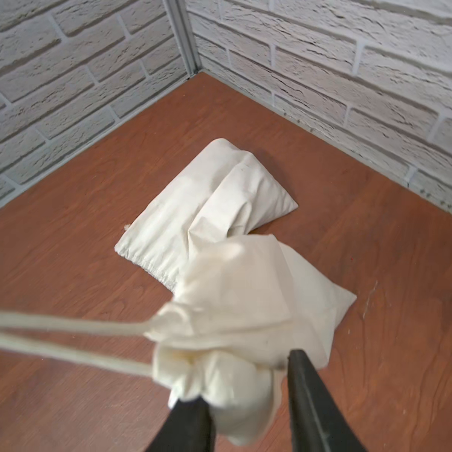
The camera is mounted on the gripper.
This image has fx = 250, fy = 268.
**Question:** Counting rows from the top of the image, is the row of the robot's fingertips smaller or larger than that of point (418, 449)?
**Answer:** Smaller.

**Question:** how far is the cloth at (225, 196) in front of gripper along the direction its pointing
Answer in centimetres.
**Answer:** 27.2cm forward.

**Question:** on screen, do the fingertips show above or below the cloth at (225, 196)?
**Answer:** Below.

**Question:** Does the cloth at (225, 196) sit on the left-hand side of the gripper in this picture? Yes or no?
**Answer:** Yes

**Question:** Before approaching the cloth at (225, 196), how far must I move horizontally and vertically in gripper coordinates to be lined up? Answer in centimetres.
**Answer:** 4.7cm left and 4.2cm down.

